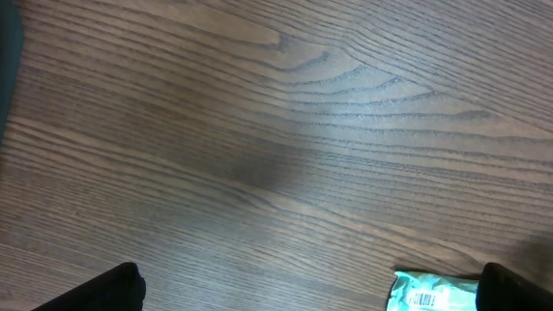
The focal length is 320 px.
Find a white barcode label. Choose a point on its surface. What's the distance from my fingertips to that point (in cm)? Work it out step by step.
Where the fingertips would meet: pixel (292, 281), depth ≈ 9.5 cm
White barcode label: pixel (421, 298), depth ≈ 29.8 cm
Forward = object depth − fingertip depth = 29.8 − 9.5 = 20.3 cm
Right of the fingertips ≈ 12.1 cm
Down from the fingertips ≈ 8.9 cm
Distance = √(forward² + right² + down²) = √(20.3² + 12.1² + 8.9²) = 25.3 cm
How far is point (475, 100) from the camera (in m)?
0.262
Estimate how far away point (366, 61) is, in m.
0.249
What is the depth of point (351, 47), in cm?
24.5
